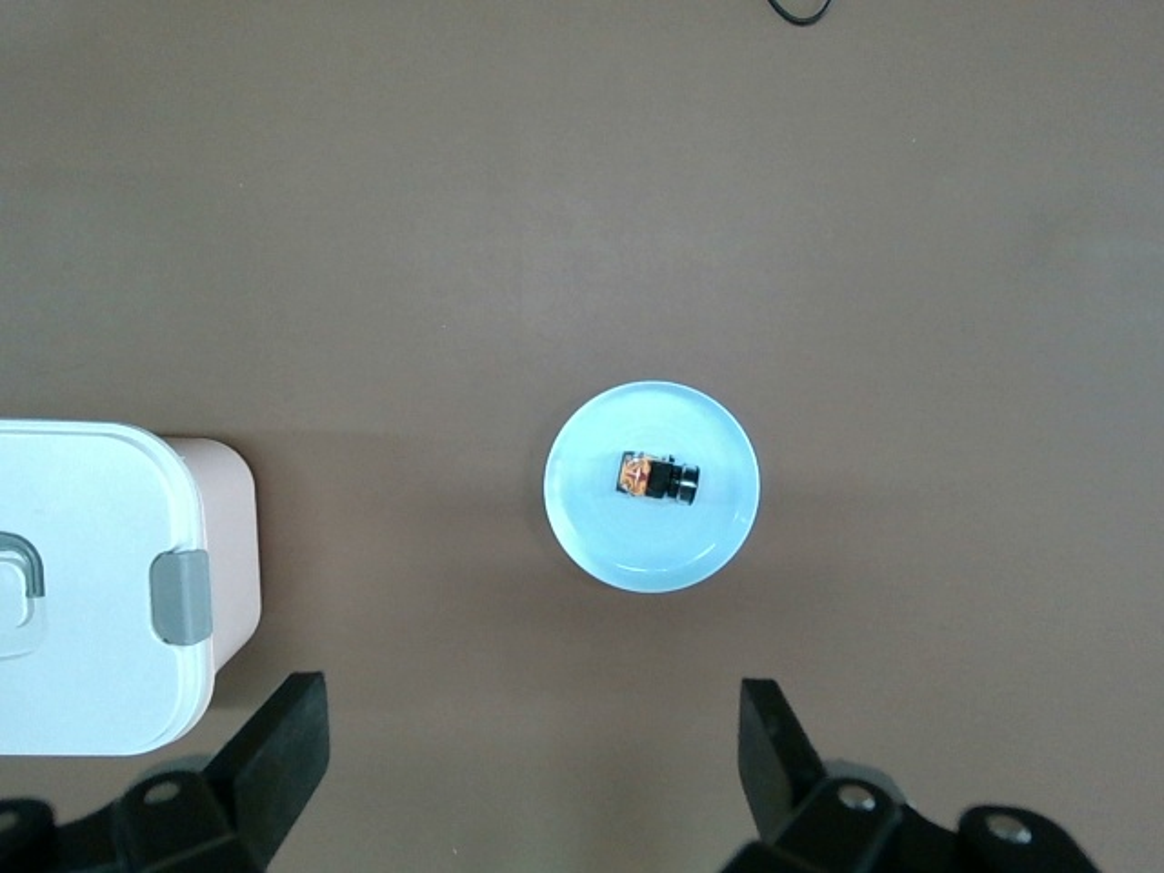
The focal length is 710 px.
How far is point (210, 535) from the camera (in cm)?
50.6
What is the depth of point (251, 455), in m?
0.631
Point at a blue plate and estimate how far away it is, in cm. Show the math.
Location: (641, 544)
Edge pixels: (544, 487), (759, 487)
Apparent size = 759 - 544 = 215 px
Actual size: about 18.4 cm
Distance = focal length * actual size / apparent size = 710 * 18.4 / 215 = 60.8 cm
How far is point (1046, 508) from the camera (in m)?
0.617
